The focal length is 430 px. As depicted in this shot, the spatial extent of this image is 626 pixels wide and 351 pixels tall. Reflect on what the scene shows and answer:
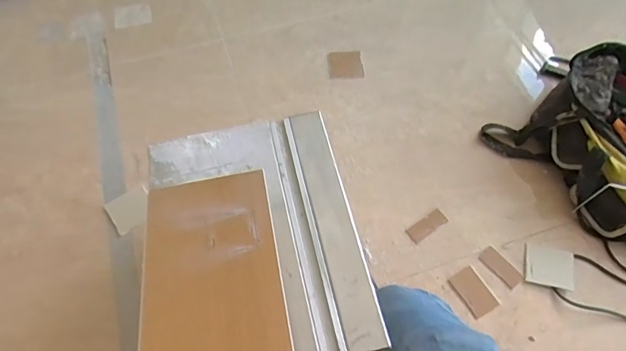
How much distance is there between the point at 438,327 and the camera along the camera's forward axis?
62.2 cm

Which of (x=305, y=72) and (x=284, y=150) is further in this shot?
(x=305, y=72)

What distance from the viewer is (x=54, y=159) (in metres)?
1.02

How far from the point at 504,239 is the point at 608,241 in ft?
0.69

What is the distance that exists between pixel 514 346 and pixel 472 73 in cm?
64.8

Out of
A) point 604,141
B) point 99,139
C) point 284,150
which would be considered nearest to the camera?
point 284,150

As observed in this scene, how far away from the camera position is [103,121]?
3.457 ft

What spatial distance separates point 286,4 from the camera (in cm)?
125.2

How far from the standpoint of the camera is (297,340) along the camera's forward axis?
1.838ft

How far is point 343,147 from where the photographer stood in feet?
3.36

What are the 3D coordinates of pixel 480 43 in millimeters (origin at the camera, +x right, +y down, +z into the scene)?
(446, -353, 1136)

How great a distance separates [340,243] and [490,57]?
753 millimetres

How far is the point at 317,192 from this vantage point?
66.1 cm

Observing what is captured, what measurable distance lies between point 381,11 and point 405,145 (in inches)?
18.29

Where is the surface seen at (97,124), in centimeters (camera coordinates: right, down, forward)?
(-53.3, -12.6, 105.2)

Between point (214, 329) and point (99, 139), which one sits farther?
point (99, 139)

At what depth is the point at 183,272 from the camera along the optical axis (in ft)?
1.87

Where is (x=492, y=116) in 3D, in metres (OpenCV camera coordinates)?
(0.435, -0.142, 1.029)

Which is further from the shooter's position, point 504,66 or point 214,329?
point 504,66

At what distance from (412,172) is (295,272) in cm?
47.4

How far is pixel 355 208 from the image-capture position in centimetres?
93.1

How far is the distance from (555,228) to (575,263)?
7.9 cm

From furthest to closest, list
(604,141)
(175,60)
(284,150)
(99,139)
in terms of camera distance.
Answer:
(175,60) → (99,139) → (604,141) → (284,150)
